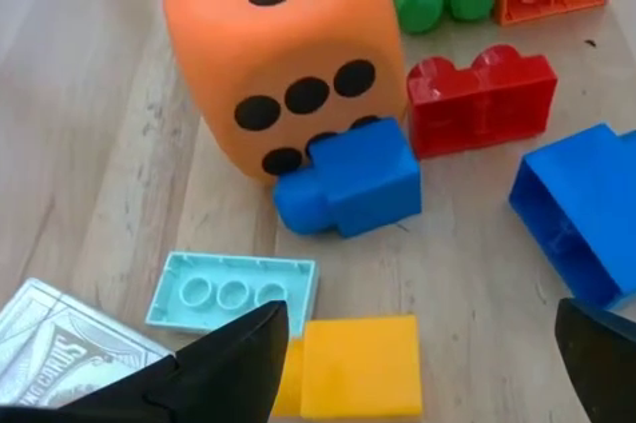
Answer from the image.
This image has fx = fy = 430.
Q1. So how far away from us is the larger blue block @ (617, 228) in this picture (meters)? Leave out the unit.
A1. 0.149

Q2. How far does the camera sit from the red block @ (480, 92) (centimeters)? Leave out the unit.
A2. 18.2

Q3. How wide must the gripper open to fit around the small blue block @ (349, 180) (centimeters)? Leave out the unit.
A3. 4.2

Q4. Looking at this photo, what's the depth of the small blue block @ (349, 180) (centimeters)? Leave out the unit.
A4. 17.0

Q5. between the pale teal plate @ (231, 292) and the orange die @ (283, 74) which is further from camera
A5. pale teal plate

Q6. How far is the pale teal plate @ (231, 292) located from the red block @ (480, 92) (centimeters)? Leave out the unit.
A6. 13.2

